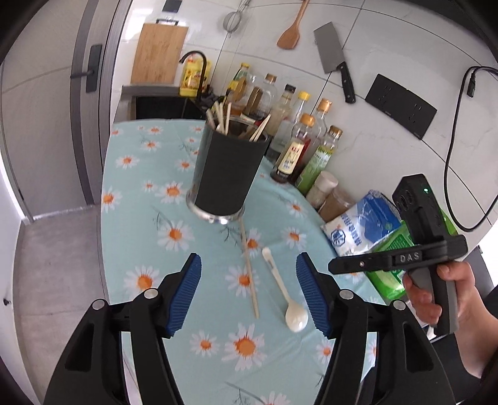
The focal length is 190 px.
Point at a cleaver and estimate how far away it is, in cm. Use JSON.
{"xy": [331, 52], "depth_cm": 37.8}
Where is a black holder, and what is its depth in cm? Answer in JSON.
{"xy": [227, 163], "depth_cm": 27.6}
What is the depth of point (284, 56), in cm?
52.8
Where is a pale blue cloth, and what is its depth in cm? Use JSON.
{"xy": [151, 232], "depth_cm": 28.4}
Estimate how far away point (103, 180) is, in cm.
31.6
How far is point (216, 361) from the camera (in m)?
0.18
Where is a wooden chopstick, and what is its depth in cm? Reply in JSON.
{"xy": [242, 230], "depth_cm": 35.6}
